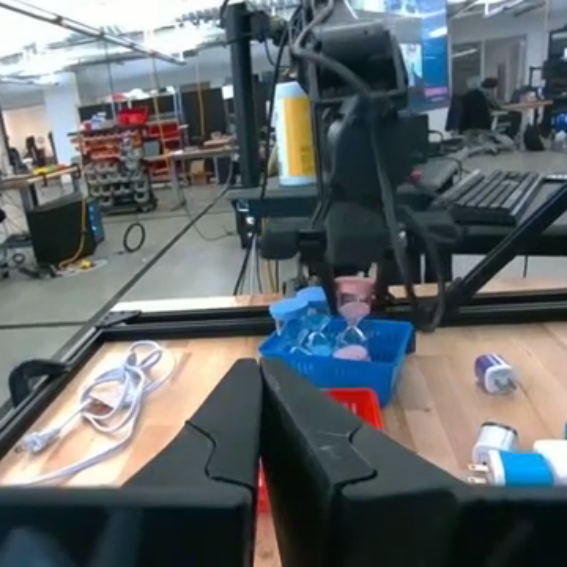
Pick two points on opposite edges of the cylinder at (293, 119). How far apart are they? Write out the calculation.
Actual span ≈ 20.5 cm
Edges: (291, 82), (298, 184)
Span in the image = √((298 − 291)² + (184 − 82)²) = 102 px
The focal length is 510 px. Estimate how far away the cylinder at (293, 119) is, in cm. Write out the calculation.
Depth = focal length × actual span ÷ span in the image = 510 × 20.5 ÷ 102 = 102.5 cm
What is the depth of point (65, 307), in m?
3.523
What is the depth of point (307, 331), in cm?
56.3
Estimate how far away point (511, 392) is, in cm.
52.4
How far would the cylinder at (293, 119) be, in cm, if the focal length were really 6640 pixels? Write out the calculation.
Depth = focal length × actual span ÷ span in the image = 6640 × 20.5 ÷ 102 = 1334.5 cm
